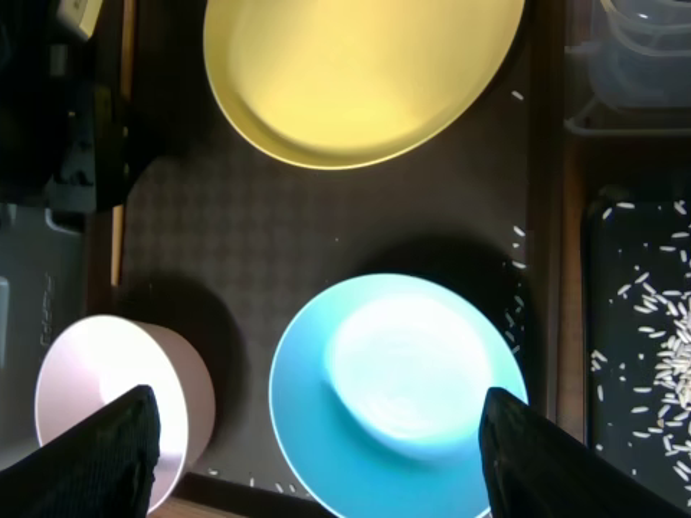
Tell me the distance from the viewpoint to point (419,465). 9.8 inches
Checking: how far is point (71,282) from my camera right now? 12.8 inches
Give me the range from the camera to the black tray near (625,409). 9.0 inches
Report the depth value at point (9,423). 11.4 inches
how far away is the light blue bowl near (398,389) from point (71,282) 9.6 inches
